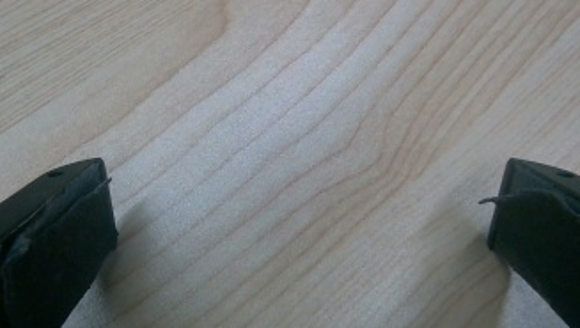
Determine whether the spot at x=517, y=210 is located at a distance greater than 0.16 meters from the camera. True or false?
False.
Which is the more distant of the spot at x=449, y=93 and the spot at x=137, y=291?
The spot at x=449, y=93.
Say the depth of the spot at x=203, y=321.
About 0.085 meters.
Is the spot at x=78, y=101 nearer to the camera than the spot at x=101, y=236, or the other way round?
The spot at x=101, y=236.
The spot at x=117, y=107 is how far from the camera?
About 0.107 meters.
